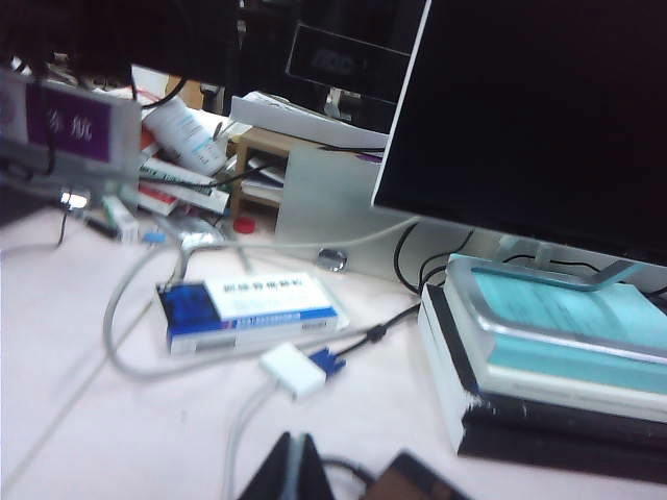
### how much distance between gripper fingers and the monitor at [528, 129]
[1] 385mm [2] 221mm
1

